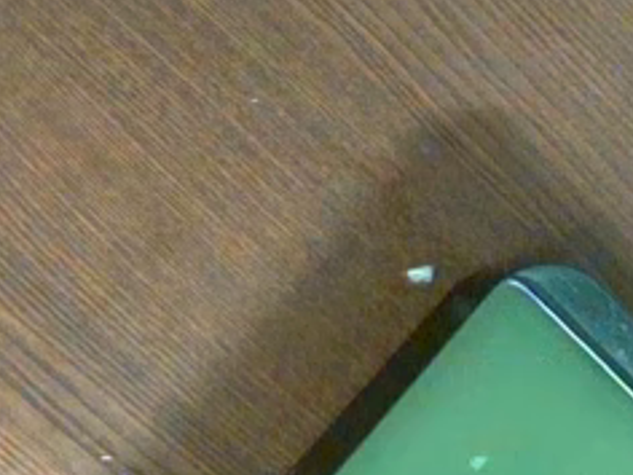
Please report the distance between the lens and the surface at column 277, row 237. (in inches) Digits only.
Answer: 12
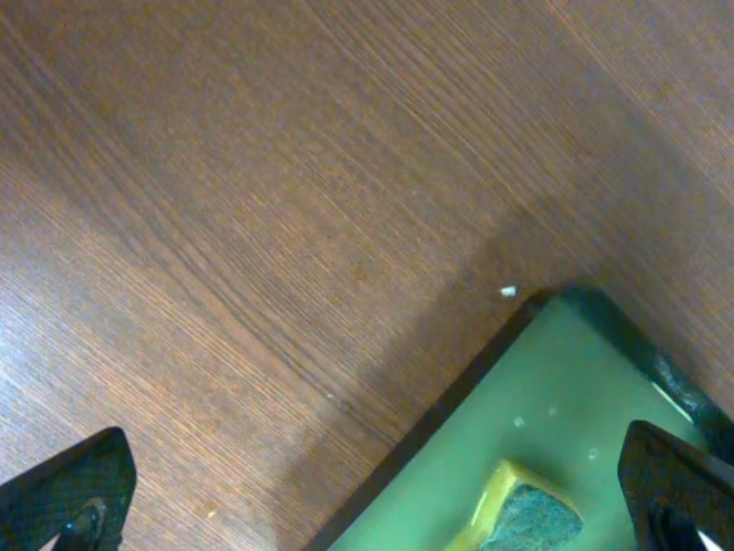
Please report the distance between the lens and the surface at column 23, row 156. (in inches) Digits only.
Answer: 11
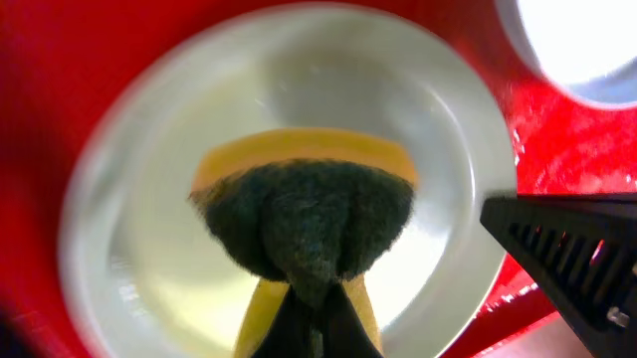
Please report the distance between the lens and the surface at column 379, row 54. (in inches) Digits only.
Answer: 5
